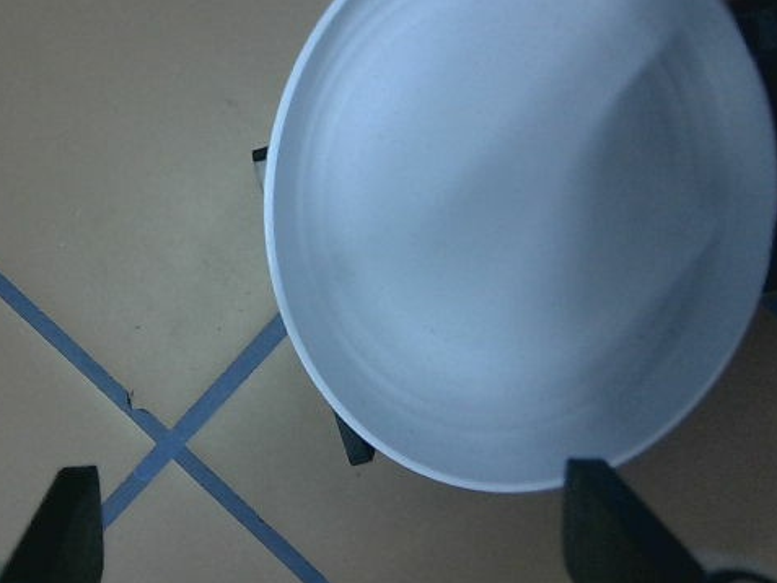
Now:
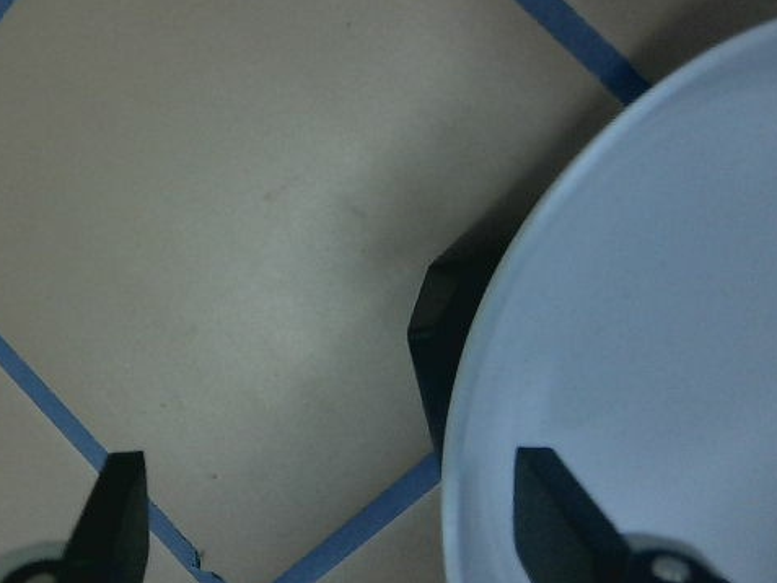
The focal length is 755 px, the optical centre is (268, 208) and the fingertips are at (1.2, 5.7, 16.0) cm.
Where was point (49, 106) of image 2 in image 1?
out of view
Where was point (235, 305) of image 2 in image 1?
[145, 188]
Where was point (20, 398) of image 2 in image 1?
out of view
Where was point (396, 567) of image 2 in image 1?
[282, 383]
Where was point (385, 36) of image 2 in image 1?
out of view
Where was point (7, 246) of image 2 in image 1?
out of view
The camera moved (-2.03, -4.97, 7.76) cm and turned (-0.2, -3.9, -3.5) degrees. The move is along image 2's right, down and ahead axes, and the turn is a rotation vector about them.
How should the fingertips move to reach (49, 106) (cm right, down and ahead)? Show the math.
Match in image 1: out of view, so can't triangulate
Depth ≈ 28.5 cm
Right of the camera = (x - centre x) × depth / focal length = (49 - 268) × 28.5 / 755 = -8.3 cm
Down from the camera = (y - centre y) × depth / focal length = (106 - 208) × 28.5 / 755 = -3.9 cm
From the fingertips = (right, down, depth) - fingertips = (-8.3, -3.9, 28.5) - (1.2, 5.7, 16.0) = (-9.5, -9.6, 12.5) cm
Would the fingertips close on that exact spot? no
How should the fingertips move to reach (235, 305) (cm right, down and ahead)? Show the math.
Match in image 1: (145, 188)
Lens distortion: small
With the camera's turn undone = (145, 188) rotated by (0.2, 3.9, 3.5) degrees = (199, 180)
Disparity in y = 180 - 305 = -125 px
Pixels from centre = 180 - 208 = -28 px
Depth = (focal length × move down - pixels from centre × move ahead) / disparity = (755 × (-4.97) - (-28) × 7.76) / (-125) = (-3752.35 - (-217.28)) / (-125) = -3535.07 / (-125) = 28.3 cm
Right of the camera = (x - centre x) × depth / focal length = (235 - 268) × 28.3 / 755 = -1.2 cm
Down from the camera = (y - centre y) × depth / focal length = (305 - 208) × 28.3 / 755 = 3.6 cm
From the fingertips = (right, down, depth) - fingertips = (-1.2, 3.6, 28.3) - (1.2, 5.7, 16.0) = (-2.4, -2.1, 12.3) cm
Would the fingertips close on that exact spot? no
